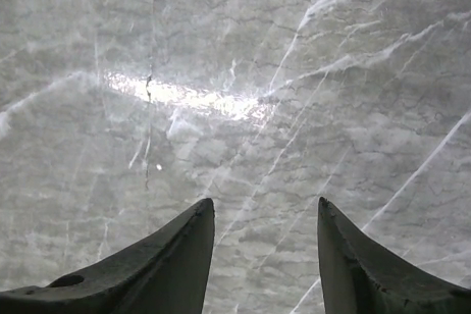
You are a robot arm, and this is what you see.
Are you pointing at the bare marble @ (280, 69) closely enough that the miss is under 0.05 m? Return a boolean.
=> true
What is the forward (approach-axis) distance from the jaw tips to the bare marble @ (280, 69)? Answer in m.
=> 0.110
